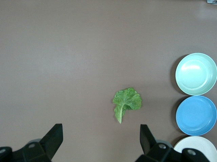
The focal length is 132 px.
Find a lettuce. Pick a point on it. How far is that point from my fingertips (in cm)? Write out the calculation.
Where the fingertips would meet: pixel (101, 131), depth ≈ 16.4 cm
Lettuce: pixel (126, 101), depth ≈ 61.4 cm
Forward = object depth - fingertip depth = 61.4 - 16.4 = 45.0 cm
Right of the fingertips ≈ 8.8 cm
Down from the fingertips ≈ 2.8 cm
Straight-line distance = √(forward² + right² + down²) = √(45.0² + 8.8² + 2.8²) = 45.9 cm
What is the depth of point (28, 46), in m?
0.604
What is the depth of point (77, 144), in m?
0.649
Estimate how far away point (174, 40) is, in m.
0.615
